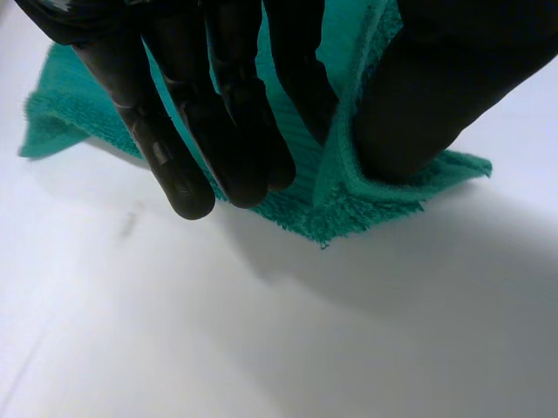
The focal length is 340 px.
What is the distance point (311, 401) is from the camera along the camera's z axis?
0.17 meters

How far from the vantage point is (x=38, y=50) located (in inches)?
16.57

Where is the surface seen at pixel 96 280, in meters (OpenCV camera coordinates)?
(-0.128, 0.048, 0.237)

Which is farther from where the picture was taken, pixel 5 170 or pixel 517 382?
pixel 5 170

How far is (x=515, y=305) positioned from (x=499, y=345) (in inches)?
0.81

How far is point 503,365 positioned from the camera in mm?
156

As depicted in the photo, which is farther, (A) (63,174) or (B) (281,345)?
(A) (63,174)

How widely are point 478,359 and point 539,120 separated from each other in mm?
130

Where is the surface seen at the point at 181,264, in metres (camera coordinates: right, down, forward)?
(-0.063, 0.034, 0.220)

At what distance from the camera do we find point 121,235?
24.2cm

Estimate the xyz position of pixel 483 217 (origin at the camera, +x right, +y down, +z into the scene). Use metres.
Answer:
(0.106, 0.003, 0.177)

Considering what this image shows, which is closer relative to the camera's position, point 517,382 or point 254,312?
point 517,382

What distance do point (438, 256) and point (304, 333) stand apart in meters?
0.08

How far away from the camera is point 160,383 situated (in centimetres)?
20.1

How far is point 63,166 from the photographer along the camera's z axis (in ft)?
0.95

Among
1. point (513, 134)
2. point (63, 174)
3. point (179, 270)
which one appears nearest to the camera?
point (513, 134)

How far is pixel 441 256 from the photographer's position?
0.581 ft

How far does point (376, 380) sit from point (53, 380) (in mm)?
206

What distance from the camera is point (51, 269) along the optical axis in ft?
0.84

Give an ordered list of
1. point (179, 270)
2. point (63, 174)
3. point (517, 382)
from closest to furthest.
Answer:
point (517, 382), point (179, 270), point (63, 174)

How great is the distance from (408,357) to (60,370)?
0.22 meters

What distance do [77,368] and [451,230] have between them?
244 mm

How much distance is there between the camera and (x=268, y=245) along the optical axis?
0.676 ft
